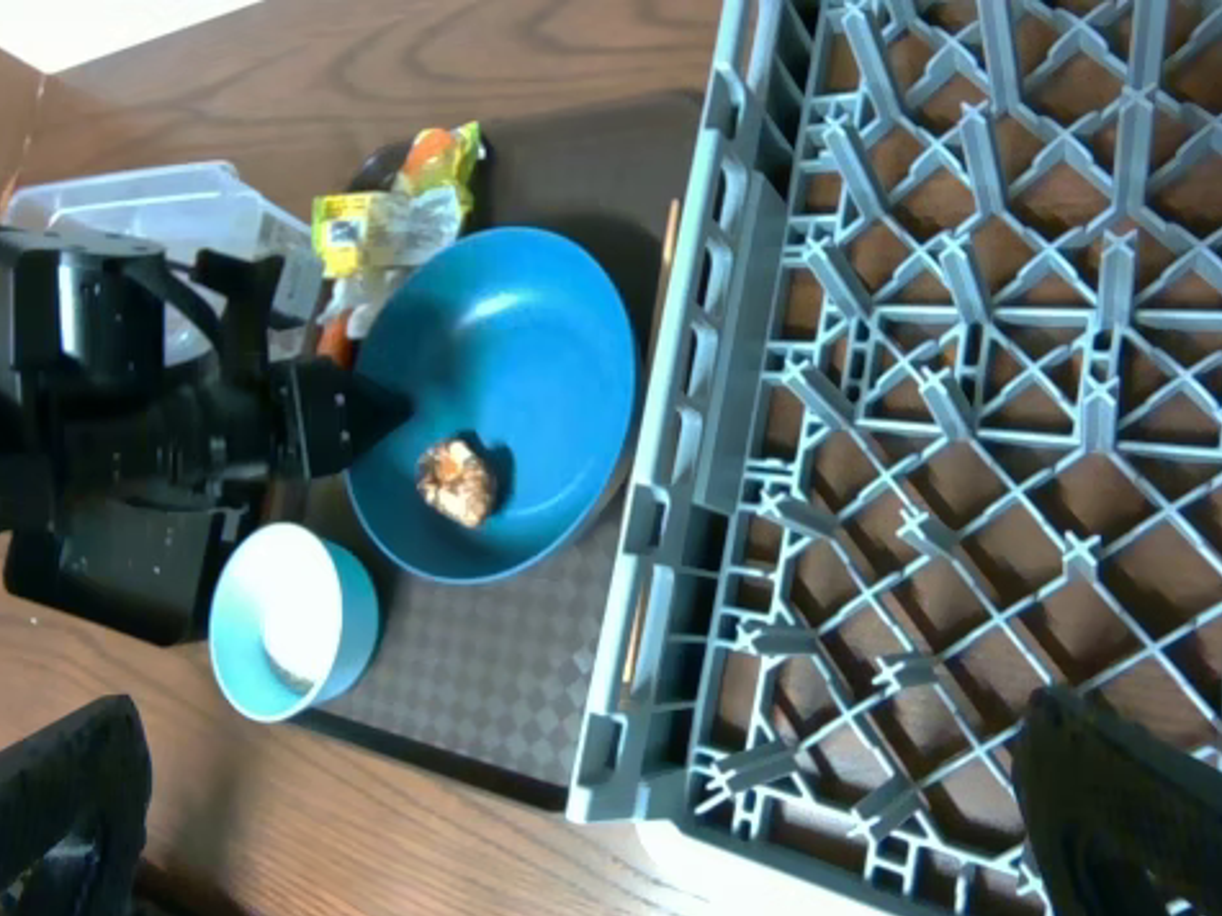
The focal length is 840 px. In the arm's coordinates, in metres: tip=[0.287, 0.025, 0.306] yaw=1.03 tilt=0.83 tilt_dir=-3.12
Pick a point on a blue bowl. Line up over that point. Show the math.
Blue bowl: at (500, 343)
Where the gripper would land: (956, 695)
Error right in the picture ≈ -0.245 m
Error up in the picture ≈ 0.204 m
Picture right, in the arm's axes = (cos(yaw), sin(yaw)) = (cos(1.03), sin(1.03)) = (0.515, 0.857)
Picture up, in the arm's axes = (-sin(yaw), cos(yaw)) = (-0.857, 0.515)
Move = error right · picture right + error up · picture up = -0.245 · (0.515, 0.857) + 0.204 · (-0.857, 0.515) = (-0.301, -0.105) m
Target = tip + move = (0.287, 0.025) + (-0.301, -0.105) = (-0.014, -0.080) m
Length of the move = √((-0.301)² + (-0.105)²) = 0.319 m
Lined up already (within 0.02 m)? 0.319 ≥ 0.02, so no
